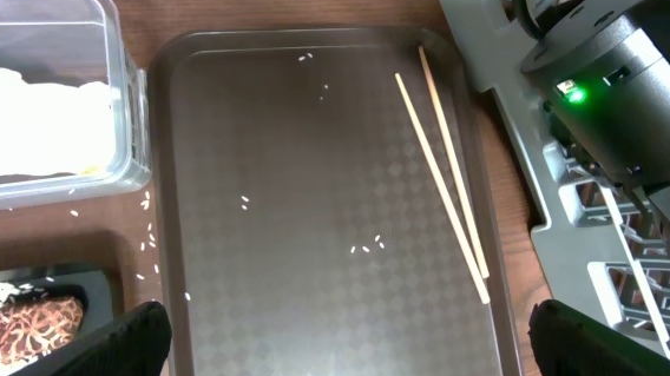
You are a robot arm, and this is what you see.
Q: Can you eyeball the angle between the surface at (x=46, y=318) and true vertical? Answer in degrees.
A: Roughly 78°.
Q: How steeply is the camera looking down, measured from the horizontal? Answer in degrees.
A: Roughly 77°.
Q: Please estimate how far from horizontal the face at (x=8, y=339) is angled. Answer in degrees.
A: Roughly 9°.
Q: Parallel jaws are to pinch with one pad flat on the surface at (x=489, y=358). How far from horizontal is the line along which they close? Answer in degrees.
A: Roughly 88°.
